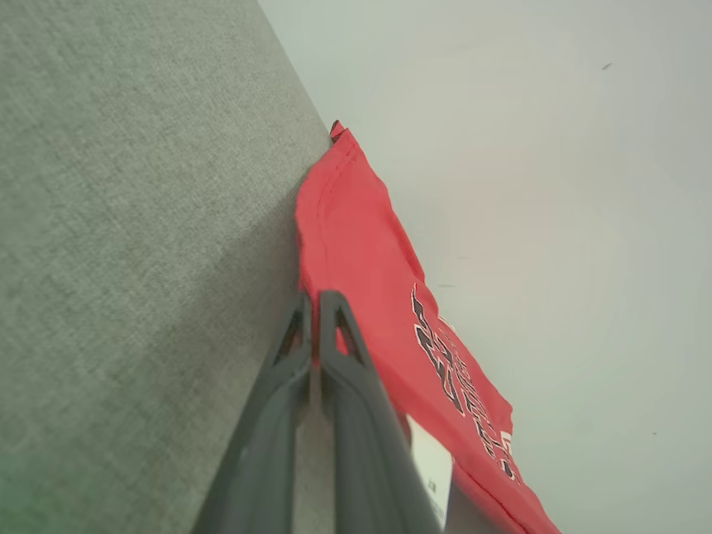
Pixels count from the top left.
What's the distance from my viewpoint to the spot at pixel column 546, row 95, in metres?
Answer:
0.459
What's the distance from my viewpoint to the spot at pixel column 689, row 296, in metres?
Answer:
0.538
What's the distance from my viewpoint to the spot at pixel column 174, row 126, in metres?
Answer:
0.132
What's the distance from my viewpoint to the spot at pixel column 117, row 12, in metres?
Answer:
0.123
